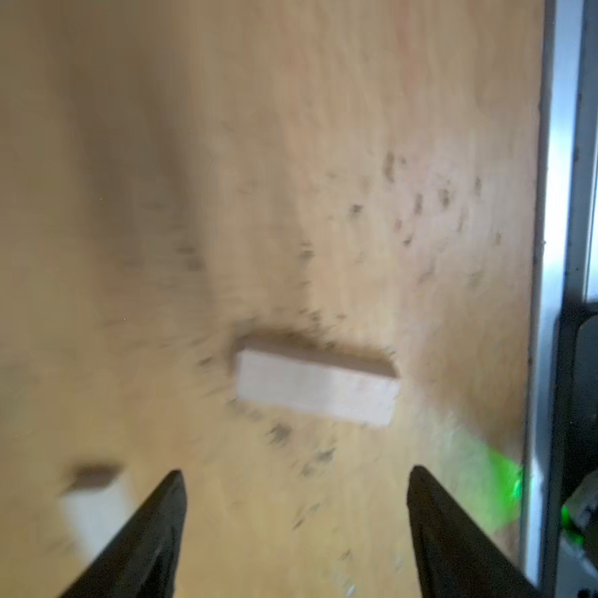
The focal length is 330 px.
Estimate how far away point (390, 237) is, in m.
0.14
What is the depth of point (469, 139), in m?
0.13
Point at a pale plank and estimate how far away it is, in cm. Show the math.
Pixel: (315, 386)
Edge pixels: (236, 367), (396, 397)
Apparent size = √((396 − 236)² + (397 − 367)²) = 163 px
Actual size ≈ 7.3 cm
Distance = focal length × actual size / apparent size = 330 × 7.3 / 163 = 14.8 cm
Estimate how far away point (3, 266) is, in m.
0.16
